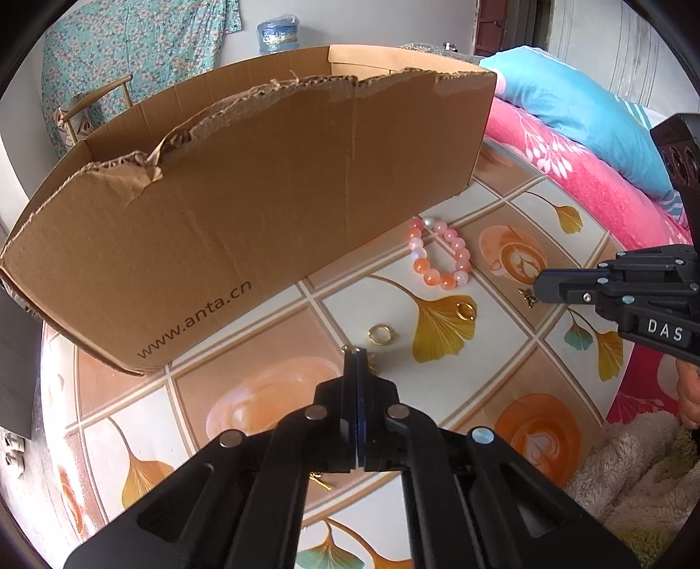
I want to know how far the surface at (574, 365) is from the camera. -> 12.1 cm.
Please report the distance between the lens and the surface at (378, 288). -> 15.5 cm.
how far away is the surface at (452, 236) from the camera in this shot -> 17.1 cm.
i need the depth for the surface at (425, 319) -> 14.3 cm.
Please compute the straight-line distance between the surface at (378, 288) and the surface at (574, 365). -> 13.7 cm.
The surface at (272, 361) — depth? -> 13.1 cm.
